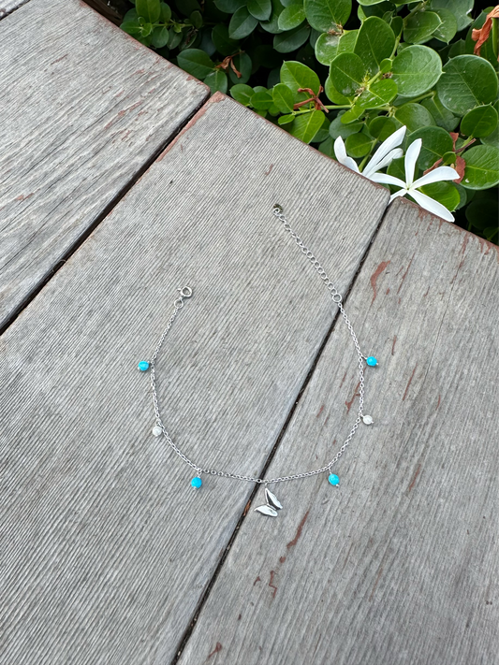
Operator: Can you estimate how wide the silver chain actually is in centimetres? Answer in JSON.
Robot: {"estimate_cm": 10.3}
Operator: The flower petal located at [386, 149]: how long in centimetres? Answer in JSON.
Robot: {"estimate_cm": 3.2}
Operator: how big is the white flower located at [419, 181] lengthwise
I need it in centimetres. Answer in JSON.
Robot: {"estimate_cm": 4.4}
